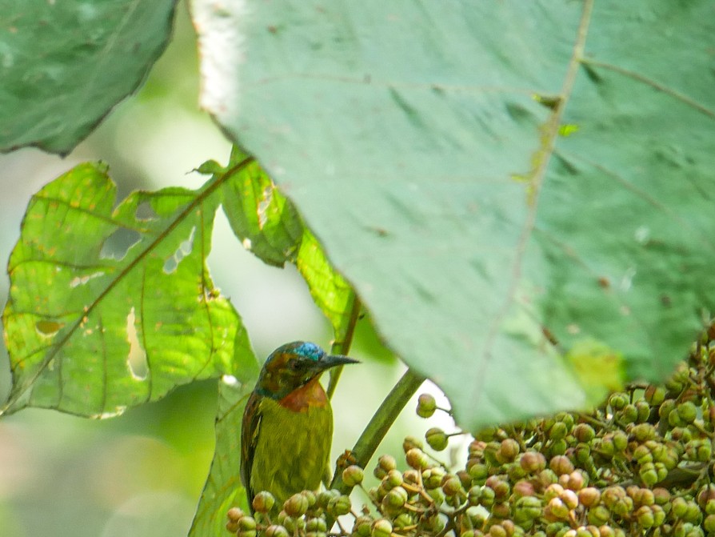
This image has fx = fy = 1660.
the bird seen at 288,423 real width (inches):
1.3
